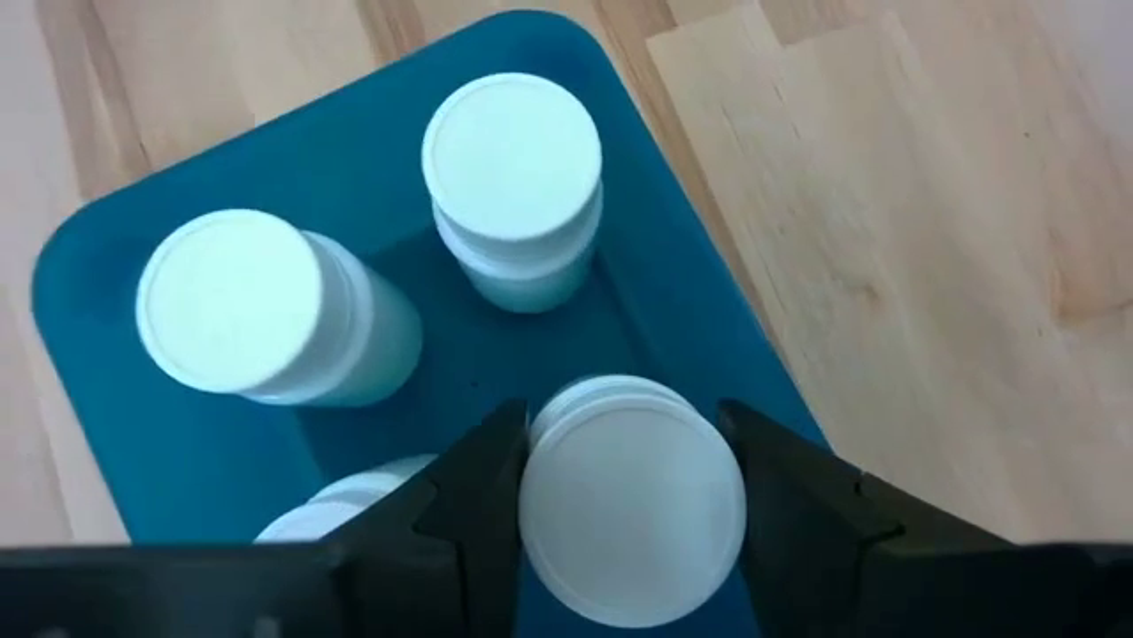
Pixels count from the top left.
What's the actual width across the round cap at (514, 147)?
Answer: The round cap at (514, 147) has a width of 3.4 cm.
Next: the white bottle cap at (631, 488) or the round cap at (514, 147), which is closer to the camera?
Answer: Looking at the white bottle cap at (631, 488) and the round cap at (514, 147), the camera sits closer to the white bottle cap.
